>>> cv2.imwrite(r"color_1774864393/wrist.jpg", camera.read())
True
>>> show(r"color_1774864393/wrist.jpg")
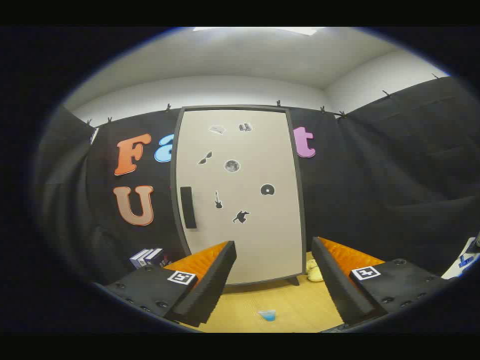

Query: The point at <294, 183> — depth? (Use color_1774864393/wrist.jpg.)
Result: 49.5cm
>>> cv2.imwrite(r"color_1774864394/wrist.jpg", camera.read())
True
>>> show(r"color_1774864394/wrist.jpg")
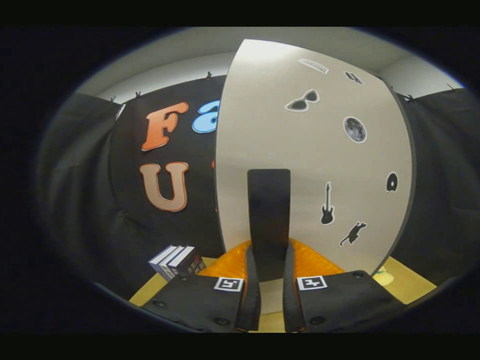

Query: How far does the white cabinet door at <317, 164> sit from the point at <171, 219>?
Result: 89.0cm
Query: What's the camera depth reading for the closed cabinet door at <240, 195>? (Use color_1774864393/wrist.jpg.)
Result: 46.8cm
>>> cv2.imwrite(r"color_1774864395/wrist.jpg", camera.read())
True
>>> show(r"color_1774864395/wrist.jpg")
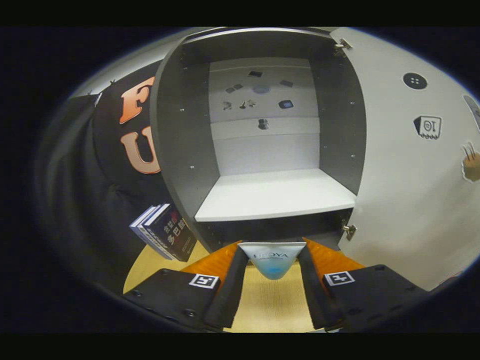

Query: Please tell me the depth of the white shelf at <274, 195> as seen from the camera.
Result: 41.3cm
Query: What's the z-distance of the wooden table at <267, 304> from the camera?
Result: 32.0cm
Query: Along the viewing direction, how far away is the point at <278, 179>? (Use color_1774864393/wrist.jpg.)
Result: 49.0cm
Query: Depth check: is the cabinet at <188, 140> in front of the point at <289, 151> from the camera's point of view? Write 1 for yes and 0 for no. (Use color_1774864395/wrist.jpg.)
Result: 1
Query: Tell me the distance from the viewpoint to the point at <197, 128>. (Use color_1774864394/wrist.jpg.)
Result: 83.7cm
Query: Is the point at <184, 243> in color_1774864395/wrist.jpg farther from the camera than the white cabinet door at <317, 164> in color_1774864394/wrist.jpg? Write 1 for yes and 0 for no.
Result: 1
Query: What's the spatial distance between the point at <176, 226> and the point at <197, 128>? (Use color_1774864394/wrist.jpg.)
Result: 62.3cm
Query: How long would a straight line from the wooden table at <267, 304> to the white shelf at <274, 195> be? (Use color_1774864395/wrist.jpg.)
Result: 36.6cm
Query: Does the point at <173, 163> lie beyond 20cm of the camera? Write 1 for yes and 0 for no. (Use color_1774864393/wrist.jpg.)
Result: 1
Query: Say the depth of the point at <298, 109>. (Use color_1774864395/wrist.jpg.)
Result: 49.9cm
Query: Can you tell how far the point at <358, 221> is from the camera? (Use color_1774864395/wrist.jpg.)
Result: 30.4cm
